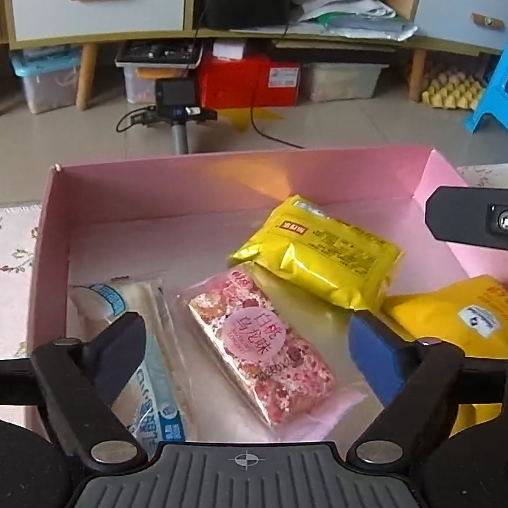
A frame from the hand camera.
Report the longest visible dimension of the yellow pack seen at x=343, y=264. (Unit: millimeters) 76
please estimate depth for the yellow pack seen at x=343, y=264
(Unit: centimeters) 23.0
